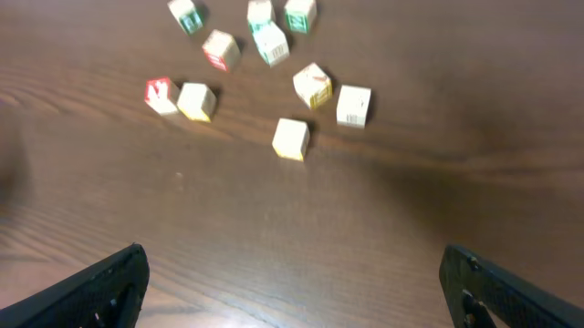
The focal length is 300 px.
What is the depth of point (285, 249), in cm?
29.4
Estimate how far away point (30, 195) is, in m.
0.372
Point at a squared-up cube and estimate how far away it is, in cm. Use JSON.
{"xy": [220, 46], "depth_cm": 35.5}
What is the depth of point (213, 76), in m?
0.381
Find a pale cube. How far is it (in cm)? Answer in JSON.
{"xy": [270, 41], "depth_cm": 34.5}
